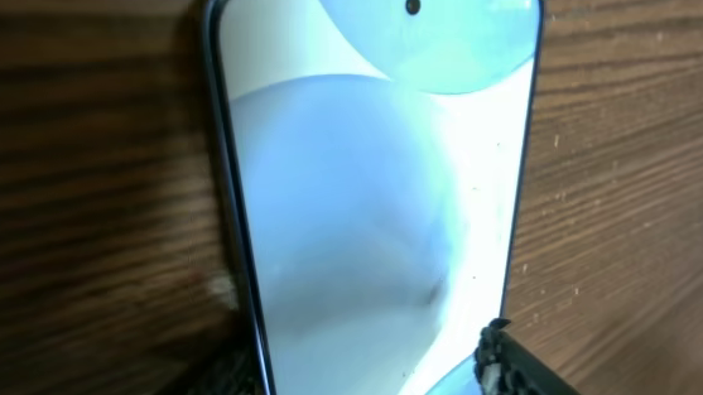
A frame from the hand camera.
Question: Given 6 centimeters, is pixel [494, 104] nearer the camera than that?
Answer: no

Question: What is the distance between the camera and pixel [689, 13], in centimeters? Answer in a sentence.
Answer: The distance between the lens and pixel [689, 13] is 13.3 centimeters.

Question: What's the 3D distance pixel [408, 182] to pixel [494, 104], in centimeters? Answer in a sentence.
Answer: The 3D distance between pixel [408, 182] and pixel [494, 104] comes to 2.9 centimeters.

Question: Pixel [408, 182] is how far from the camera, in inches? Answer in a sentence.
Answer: Pixel [408, 182] has a depth from the camera of 3.7 inches.

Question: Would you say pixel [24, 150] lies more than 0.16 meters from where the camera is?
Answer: no

